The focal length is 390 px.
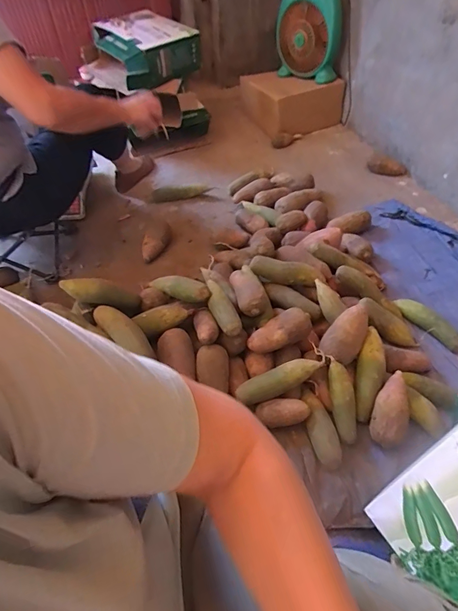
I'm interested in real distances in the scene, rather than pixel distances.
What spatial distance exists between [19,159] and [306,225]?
0.807m

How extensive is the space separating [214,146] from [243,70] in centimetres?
59.2

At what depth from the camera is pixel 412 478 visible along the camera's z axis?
639mm

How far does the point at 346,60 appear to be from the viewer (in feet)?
4.973

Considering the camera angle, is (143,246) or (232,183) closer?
(143,246)

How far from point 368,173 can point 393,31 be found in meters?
0.462

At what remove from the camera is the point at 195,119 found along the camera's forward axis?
154.5 centimetres

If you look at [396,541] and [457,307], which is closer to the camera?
[396,541]

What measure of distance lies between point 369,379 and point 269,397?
227mm

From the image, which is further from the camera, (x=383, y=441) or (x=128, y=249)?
(x=128, y=249)

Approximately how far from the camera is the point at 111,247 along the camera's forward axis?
125.7cm

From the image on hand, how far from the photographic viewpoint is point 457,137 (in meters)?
1.229

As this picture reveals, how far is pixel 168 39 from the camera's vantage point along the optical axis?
1.287 m

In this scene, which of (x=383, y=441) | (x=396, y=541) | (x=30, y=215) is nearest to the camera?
(x=396, y=541)

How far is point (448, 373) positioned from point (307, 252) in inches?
18.20

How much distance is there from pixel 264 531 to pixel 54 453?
150mm

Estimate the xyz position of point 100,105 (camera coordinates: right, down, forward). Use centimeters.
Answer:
(-28.9, -45.0, 87.6)

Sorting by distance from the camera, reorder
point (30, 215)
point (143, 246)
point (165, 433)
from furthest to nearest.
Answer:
point (143, 246), point (30, 215), point (165, 433)

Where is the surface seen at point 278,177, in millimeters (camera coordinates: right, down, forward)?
(180, -461, 1405)

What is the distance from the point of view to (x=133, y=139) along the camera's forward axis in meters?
1.483

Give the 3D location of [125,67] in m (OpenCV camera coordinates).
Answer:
(-0.344, -0.790, 1.296)

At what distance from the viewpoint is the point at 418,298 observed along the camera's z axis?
1099 mm

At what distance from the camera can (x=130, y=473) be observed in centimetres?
22.6
